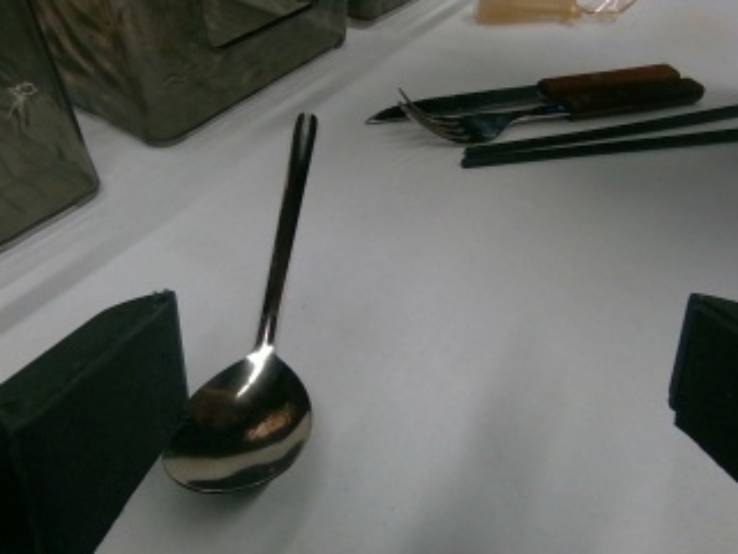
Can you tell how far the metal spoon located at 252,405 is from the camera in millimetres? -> Approx. 129 millimeters
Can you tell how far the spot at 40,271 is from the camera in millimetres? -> Approx. 175 millimeters
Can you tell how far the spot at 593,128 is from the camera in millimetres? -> Approx. 266 millimeters
